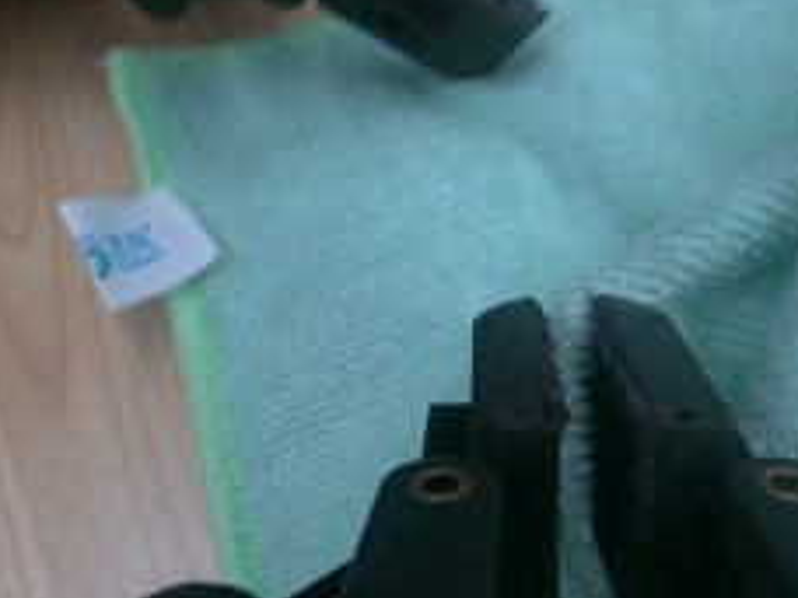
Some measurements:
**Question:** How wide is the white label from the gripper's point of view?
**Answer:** About 2.4 cm

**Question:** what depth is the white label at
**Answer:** About 15.5 cm

